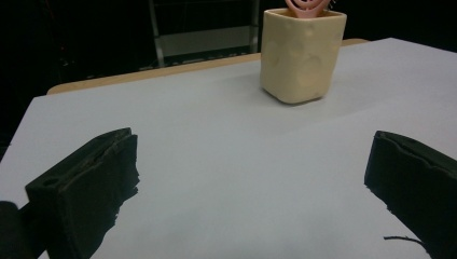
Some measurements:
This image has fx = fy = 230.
Can the hand, opened 7.2 centimeters, get around the cup? (yes/no) -> no
